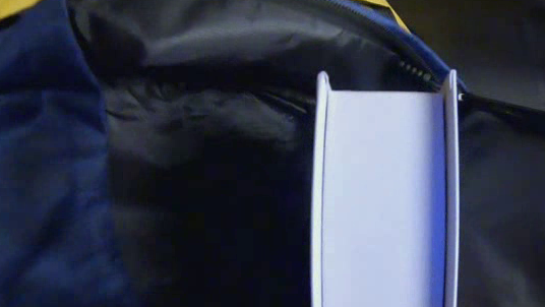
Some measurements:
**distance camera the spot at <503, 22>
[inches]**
13.2 inches.

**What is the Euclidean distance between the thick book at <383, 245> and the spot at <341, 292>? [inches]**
0.8 inches.

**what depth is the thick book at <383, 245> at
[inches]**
3.2 inches.

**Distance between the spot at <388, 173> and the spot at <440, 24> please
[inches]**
16.7 inches.

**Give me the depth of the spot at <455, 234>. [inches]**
2.9 inches.

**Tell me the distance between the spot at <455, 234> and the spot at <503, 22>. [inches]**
17.3 inches.

